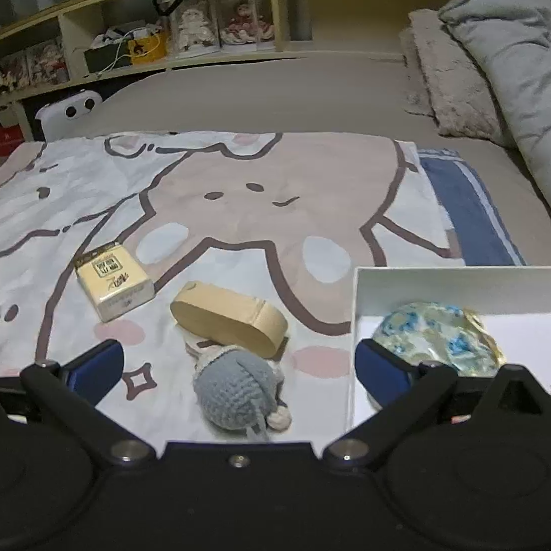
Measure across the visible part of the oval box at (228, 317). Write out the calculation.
Physical span ≈ 8.9 cm
Edge pixels: (173, 300), (287, 337)
Apparent span = √((287 − 173)² + (337 − 300)²) = 120 px
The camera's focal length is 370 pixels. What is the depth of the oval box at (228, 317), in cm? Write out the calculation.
Distance = focal length × physical span ÷ apparent span = 370 × 8.9 ÷ 120 = 27.4 cm
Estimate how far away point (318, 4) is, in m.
1.021
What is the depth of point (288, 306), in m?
0.301
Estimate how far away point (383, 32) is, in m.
1.011
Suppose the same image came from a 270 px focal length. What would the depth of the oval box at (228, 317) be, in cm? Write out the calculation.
Distance = focal length × physical span ÷ apparent span = 270 × 8.9 ÷ 120 = 20.0 cm
